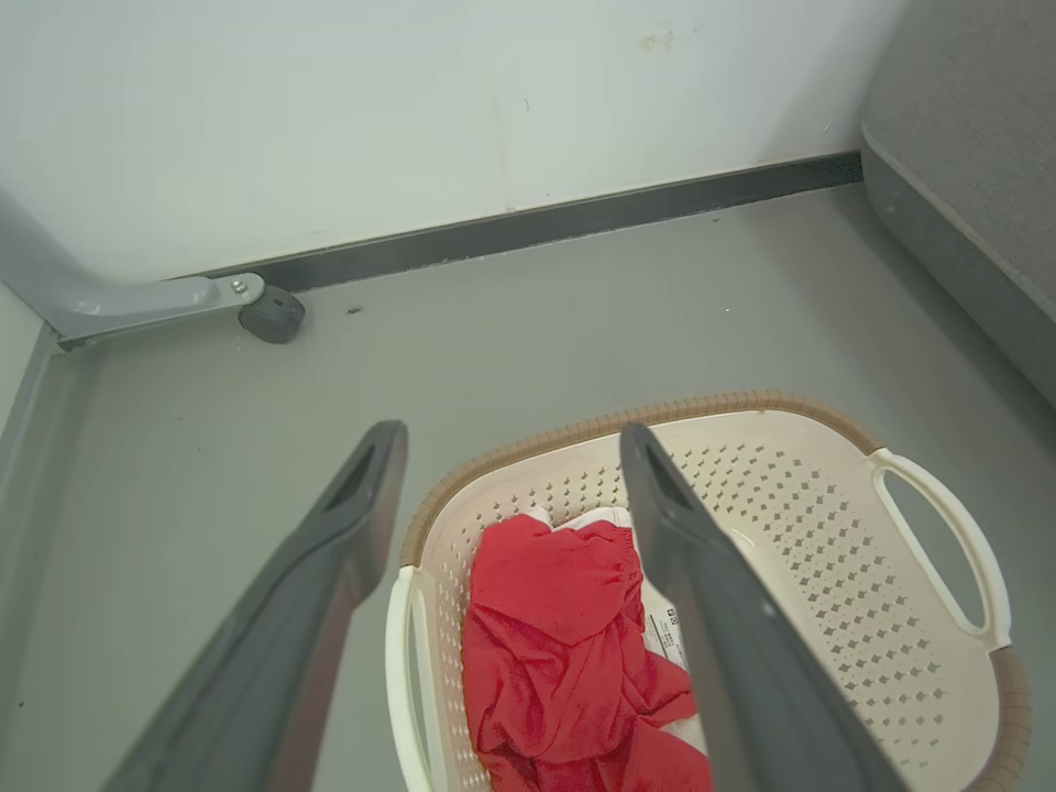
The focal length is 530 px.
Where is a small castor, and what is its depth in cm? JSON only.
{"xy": [273, 317], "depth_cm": 54.2}
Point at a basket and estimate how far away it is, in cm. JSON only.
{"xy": [787, 469], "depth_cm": 36.3}
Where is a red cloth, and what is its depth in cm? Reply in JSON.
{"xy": [572, 691], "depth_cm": 33.6}
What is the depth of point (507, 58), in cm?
47.0
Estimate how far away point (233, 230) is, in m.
0.542
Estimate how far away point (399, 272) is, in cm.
62.3
